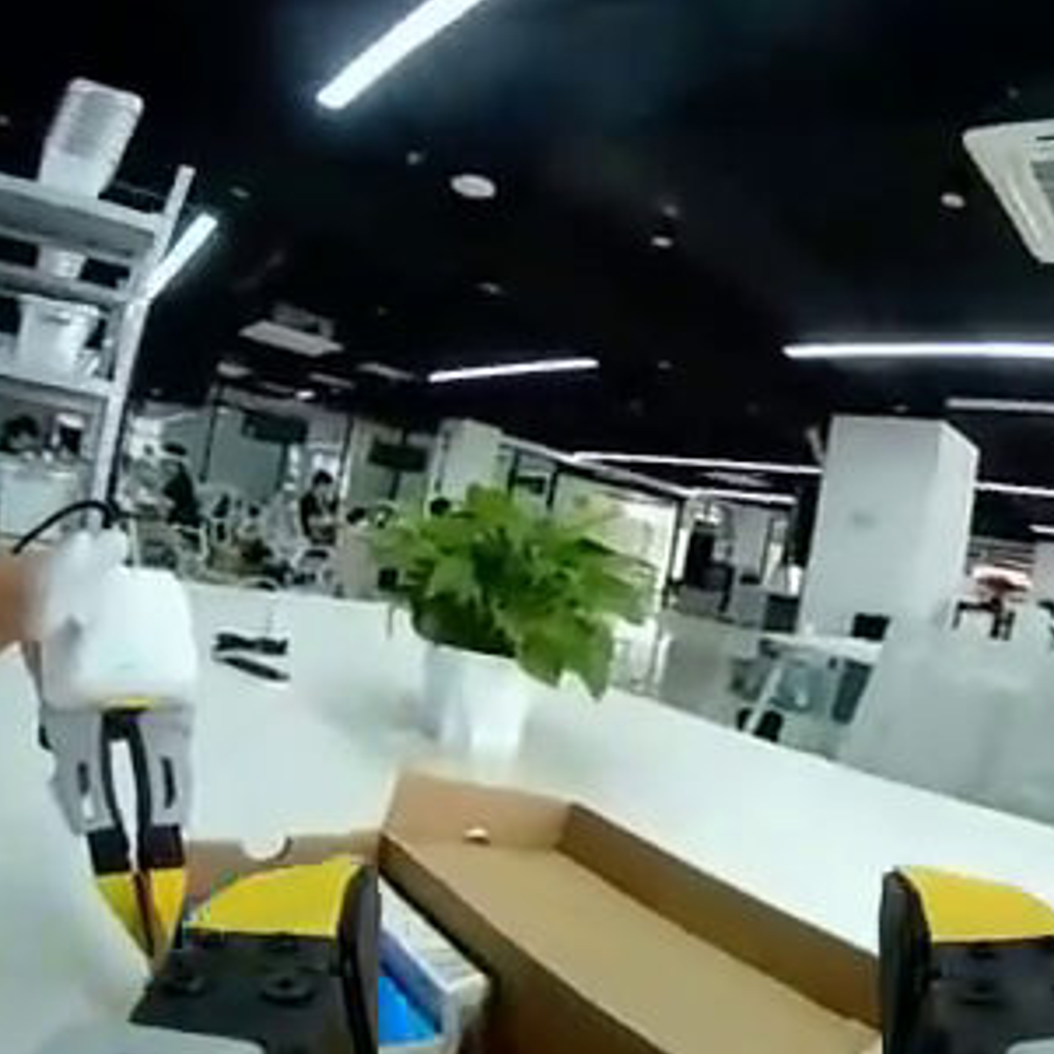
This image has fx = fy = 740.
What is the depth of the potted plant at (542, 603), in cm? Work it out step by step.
Physical span ~ 28.3 cm
Edges: (424, 639), (642, 574)
Apparent span = sqrt((642 - 424)**2 + (639 - 574)**2) = 227 px
Distance from the camera = focal length * physical span / apparent span = 740 * 28.3 / 227 = 92.3 cm
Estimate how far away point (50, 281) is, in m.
2.451
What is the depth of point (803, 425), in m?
5.273
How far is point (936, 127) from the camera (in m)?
2.138
